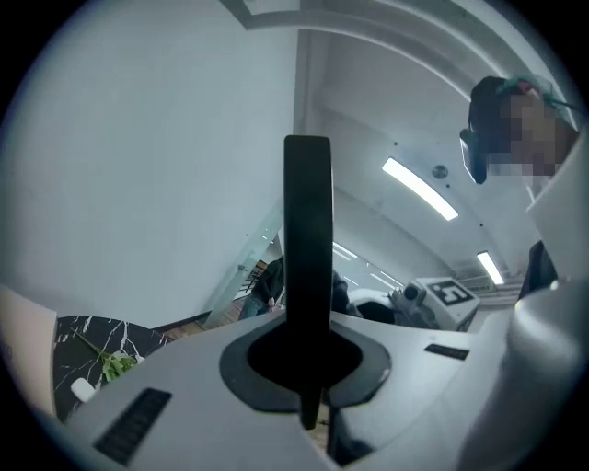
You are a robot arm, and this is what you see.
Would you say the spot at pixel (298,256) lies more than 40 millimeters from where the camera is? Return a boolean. True
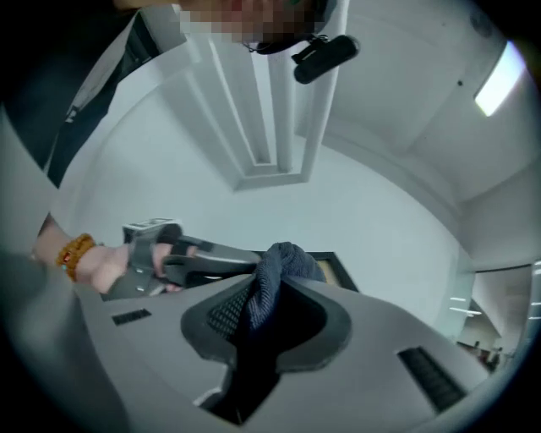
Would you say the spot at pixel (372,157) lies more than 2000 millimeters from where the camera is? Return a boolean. False
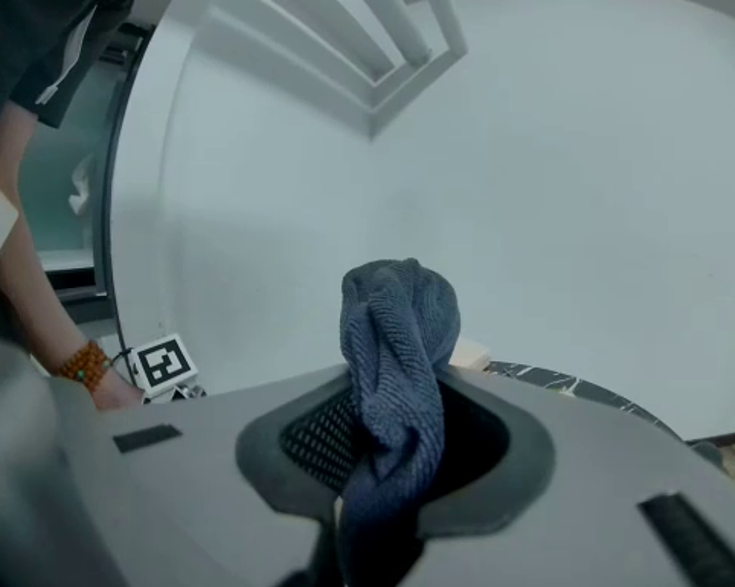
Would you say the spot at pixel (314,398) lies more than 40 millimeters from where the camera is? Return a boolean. True
